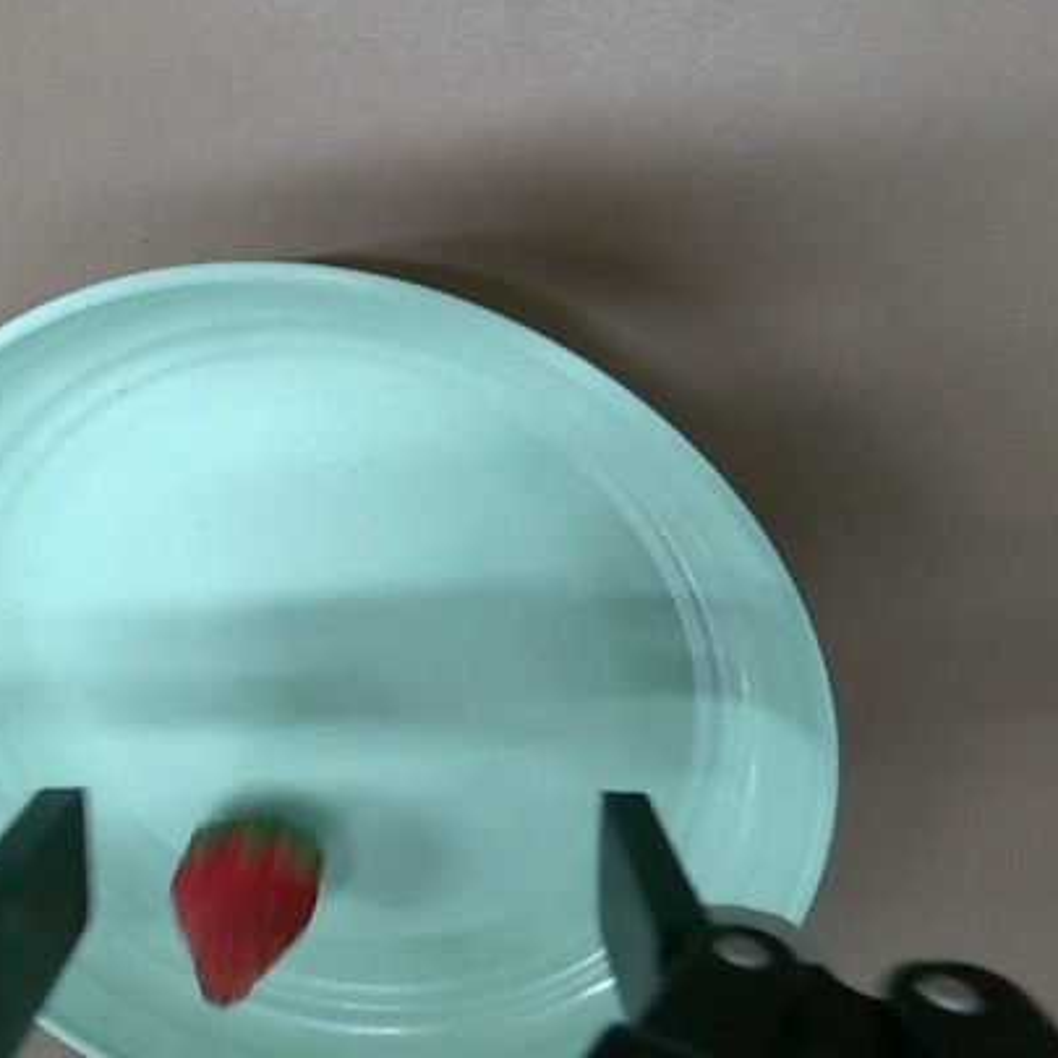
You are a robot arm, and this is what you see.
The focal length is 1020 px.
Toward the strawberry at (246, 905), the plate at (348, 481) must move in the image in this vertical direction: down.
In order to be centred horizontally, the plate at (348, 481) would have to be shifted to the right.
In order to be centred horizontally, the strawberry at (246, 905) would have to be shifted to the right.
